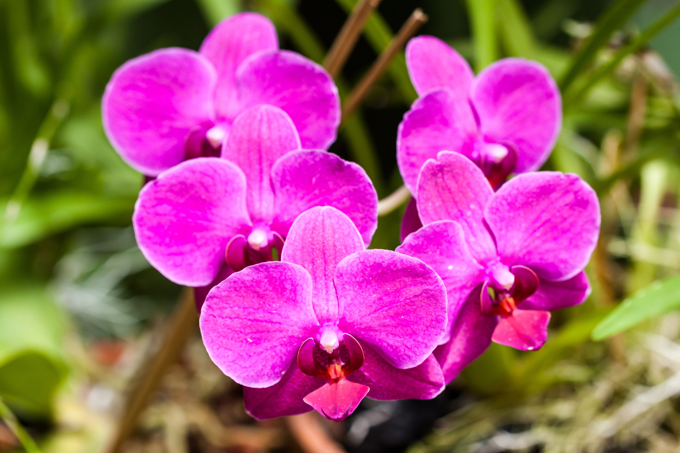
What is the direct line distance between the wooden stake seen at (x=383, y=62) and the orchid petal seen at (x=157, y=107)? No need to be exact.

4 in.

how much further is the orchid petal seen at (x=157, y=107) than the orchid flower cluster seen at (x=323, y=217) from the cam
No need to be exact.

2 in.

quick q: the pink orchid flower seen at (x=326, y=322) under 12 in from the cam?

Yes.

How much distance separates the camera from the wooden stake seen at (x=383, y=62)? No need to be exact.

10 in.

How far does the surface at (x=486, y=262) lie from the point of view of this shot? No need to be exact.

9 in.

